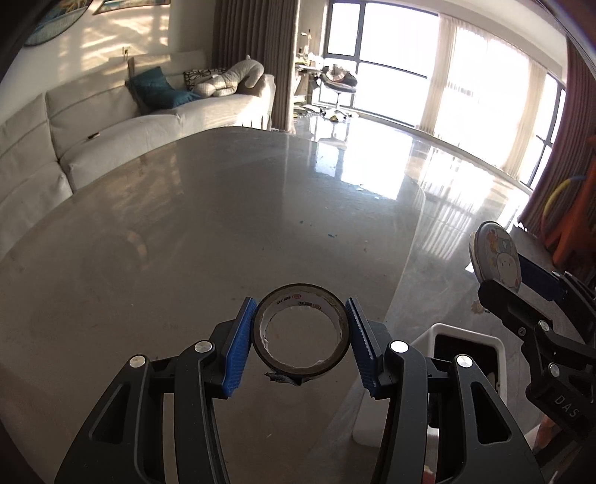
[request] Camera-to-pixel (168, 266) range (centimetres)? Number only.
[reply] 23
[request] How far is it from pixel (409, 100) over to pixel (170, 314) (centimetres)? Number only.
[reply] 382
[request] Need depth of pixel (147, 166) from the camera. Use centimetres. Number only.
[reply] 43
[request] So how far away from us is pixel (118, 213) in this picture (centimetres)? Number only.
[reply] 30
[request] Next, the distance between pixel (395, 301) and pixel (118, 213). Use centimetres. Number only.
[reply] 44
[request] the camera and pixel (170, 314) more than 15 centimetres apart? Answer yes or no.
[reply] yes
[request] What depth does the camera see pixel (139, 148) at (centimetres)? Number only.
[reply] 90
[request] I'm checking: pixel (409, 100) further than 200 centimetres from the camera? Answer yes or no.
[reply] yes
